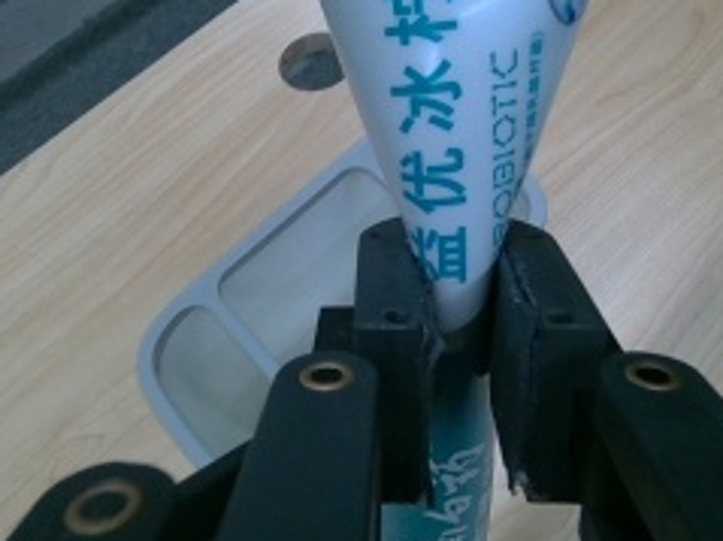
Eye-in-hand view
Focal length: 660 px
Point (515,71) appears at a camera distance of 2.8 inches.
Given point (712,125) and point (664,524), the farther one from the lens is point (712,125).
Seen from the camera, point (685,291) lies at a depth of 12.7 inches.
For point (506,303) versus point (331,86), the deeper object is point (331,86).
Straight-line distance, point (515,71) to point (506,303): 1.3 inches.
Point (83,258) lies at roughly 15.2 inches from the camera.
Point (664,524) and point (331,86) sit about 15.2 inches from each other.
